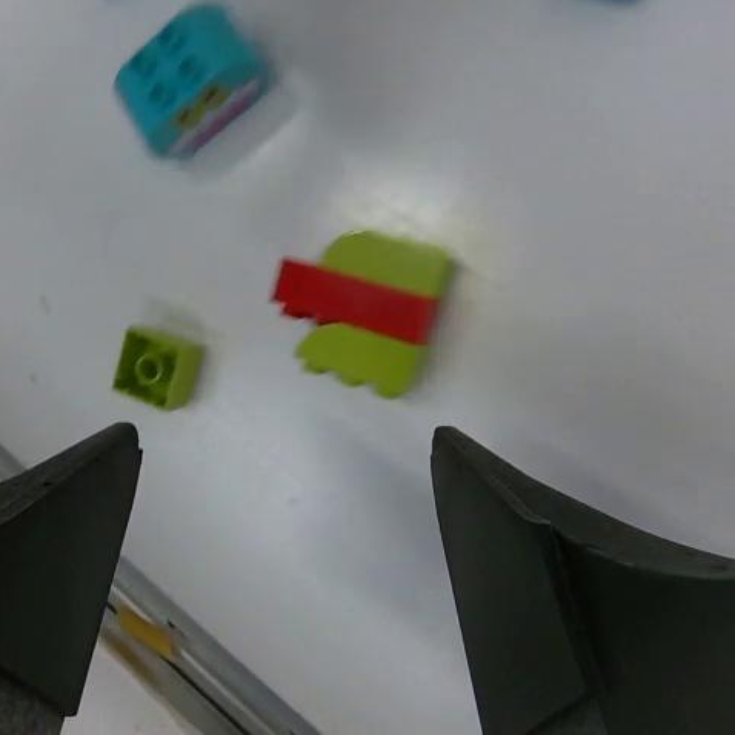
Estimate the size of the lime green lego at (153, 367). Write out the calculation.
True size ~ 3.6 cm
Opposite edges: (120, 356), (194, 381)
Size in the image = sqrt((194 - 120)**2 + (381 - 356)**2) = 78 px
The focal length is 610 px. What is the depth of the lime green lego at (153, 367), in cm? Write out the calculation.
Depth = focal length * true size / size in the image = 610 * 3.6 / 78 = 28.2 cm
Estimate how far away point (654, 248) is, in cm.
22.9
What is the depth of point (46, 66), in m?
0.308
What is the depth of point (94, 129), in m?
0.302
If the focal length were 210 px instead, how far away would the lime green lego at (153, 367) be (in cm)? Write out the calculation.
Depth = focal length * true size / size in the image = 210 * 3.6 / 78 = 9.7 cm
